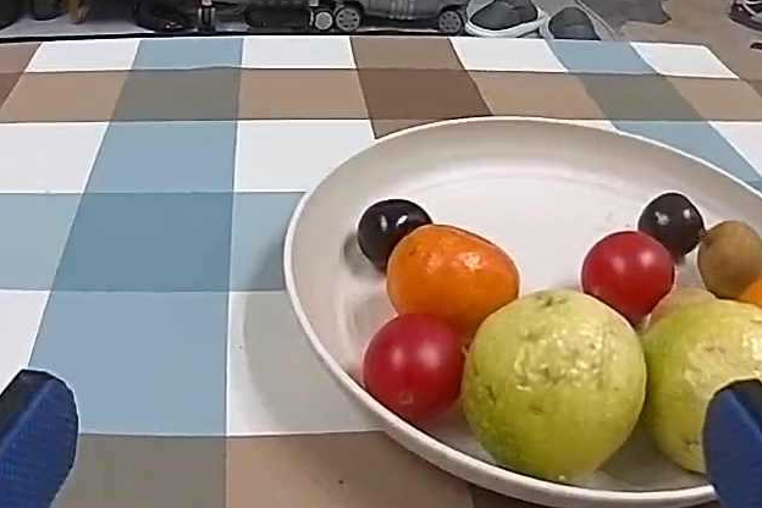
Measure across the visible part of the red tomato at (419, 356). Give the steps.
True span: about 2.8 cm
Edges: (392, 412), (438, 320)
Span in the image = sqrt((438 - 392)^2 + (412 - 320)^2) = 103 px
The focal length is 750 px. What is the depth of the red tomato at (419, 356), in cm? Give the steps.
Depth = focal length * true span / span in the image = 750 * 2.8 / 103 = 20.4 cm
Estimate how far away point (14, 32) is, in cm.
157.0
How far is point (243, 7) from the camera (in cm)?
165.3
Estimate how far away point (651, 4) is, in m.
2.091
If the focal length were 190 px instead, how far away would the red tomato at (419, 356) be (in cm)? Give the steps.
Depth = focal length * true span / span in the image = 190 * 2.8 / 103 = 5.2 cm
